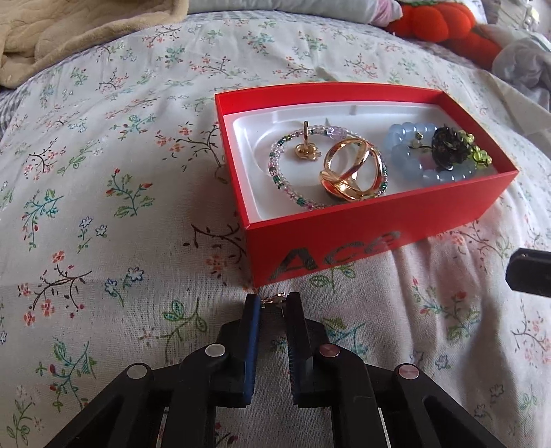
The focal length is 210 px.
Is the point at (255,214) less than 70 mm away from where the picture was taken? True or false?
False.

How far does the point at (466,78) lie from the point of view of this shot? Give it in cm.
34.4 cm.

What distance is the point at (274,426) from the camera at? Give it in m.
0.086 m.

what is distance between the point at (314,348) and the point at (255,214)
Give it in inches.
2.1 in.

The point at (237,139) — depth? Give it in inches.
5.0 in.

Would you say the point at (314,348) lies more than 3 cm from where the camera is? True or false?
True.

